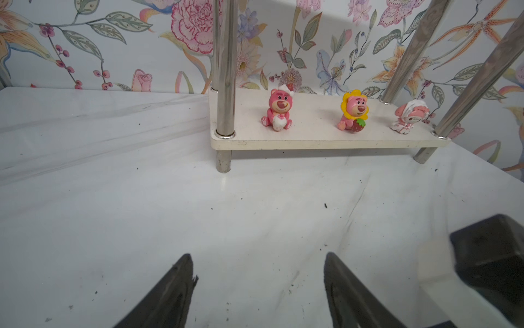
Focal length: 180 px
**Sorting the image centre and the pink-and-white toy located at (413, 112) by x descending, which comes first, the object or the centre?**
the object

**Answer false or true: in the wrist camera view, the gripper is to the right of the pink-and-white toy.**
false

